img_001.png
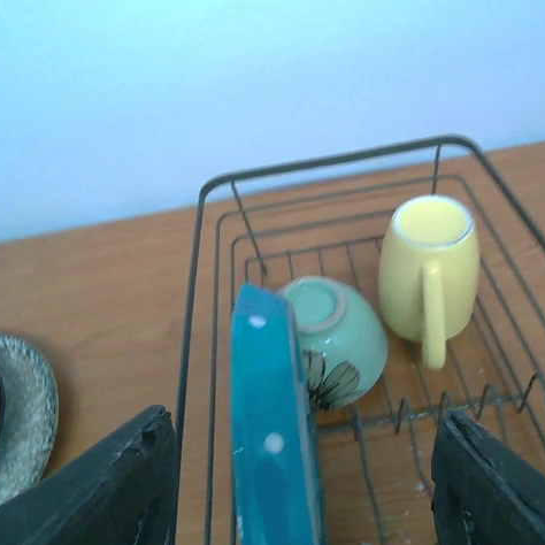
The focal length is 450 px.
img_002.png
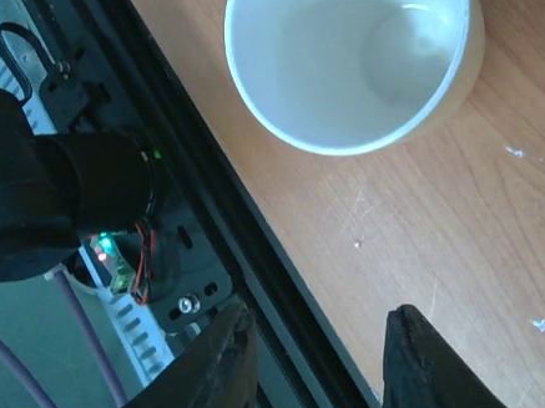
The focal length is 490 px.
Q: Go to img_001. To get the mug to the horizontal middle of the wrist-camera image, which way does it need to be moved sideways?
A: left
